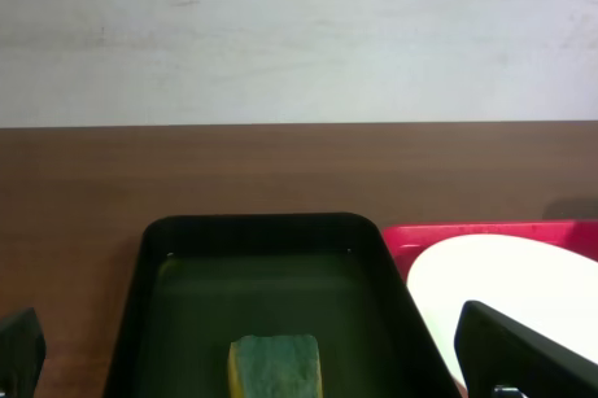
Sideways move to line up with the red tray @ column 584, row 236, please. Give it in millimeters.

Right by 308 millimeters.

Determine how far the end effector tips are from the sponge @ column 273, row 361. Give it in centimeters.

16.7 centimeters.

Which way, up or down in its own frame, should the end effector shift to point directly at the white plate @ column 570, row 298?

Down.

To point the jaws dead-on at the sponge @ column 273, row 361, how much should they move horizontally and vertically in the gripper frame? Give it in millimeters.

Right by 12 millimeters, then down by 131 millimeters.

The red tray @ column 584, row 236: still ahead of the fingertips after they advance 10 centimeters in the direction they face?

Yes.

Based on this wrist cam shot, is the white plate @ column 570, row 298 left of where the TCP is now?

No.

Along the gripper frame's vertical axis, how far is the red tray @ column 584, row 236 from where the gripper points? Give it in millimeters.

Down by 146 millimeters.

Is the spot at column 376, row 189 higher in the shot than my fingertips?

Yes.

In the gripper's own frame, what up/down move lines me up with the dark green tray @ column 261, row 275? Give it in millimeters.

Down by 149 millimeters.

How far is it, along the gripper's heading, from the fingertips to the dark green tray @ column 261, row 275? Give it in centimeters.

20.2 centimeters.

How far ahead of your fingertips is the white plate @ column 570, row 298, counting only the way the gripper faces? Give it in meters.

0.179 meters.

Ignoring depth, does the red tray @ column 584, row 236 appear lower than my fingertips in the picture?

No.

